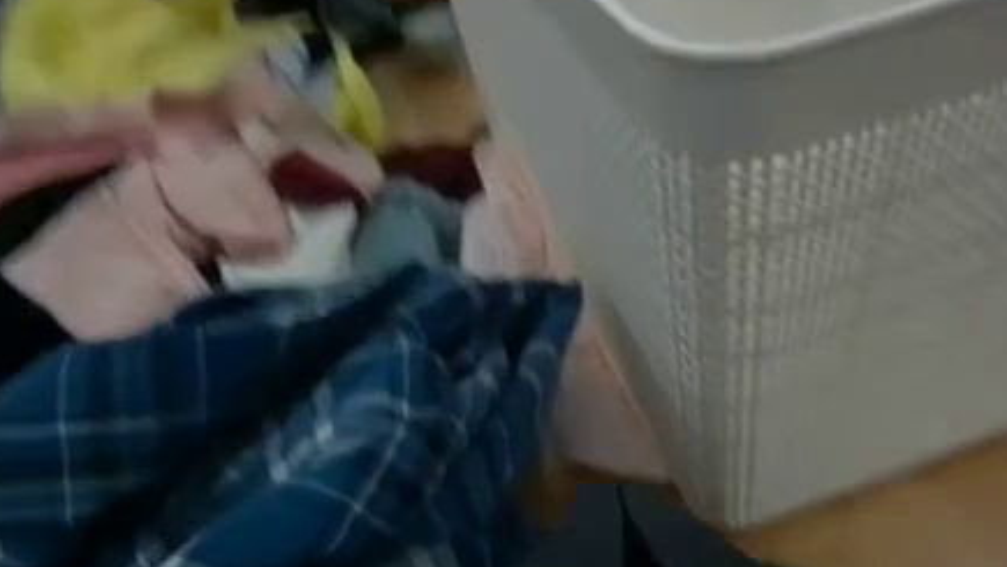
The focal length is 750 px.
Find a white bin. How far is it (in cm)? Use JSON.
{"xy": [913, 223], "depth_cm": 19.2}
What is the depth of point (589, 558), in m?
0.079
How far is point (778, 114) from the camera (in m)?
0.151
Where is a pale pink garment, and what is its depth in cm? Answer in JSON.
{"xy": [181, 211], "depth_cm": 34.8}
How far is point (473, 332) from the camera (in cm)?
26.8
